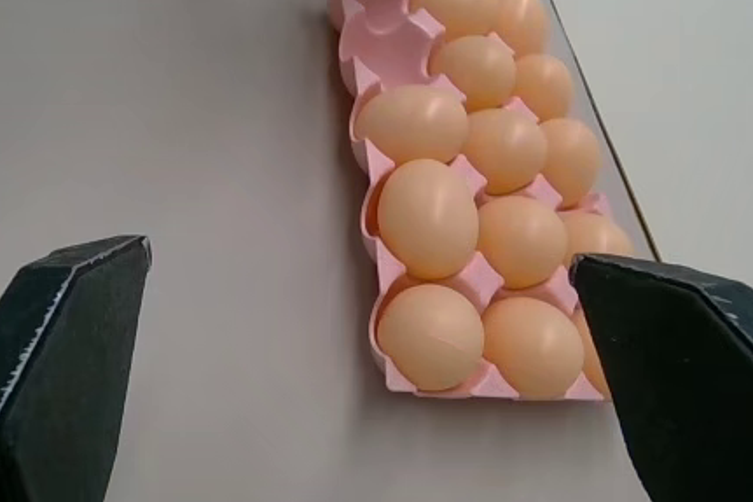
### I'd like to know the width of the tan-orange egg @ (428, 327).
about 3.7 centimeters

### Which one's nearer, the tan-orange egg @ (428, 327) or the pale-pink egg carton?
the tan-orange egg

### What is the true 3D distance from the tan-orange egg @ (428, 327) to the pale-pink egg carton @ (386, 39)?
about 15.4 centimeters

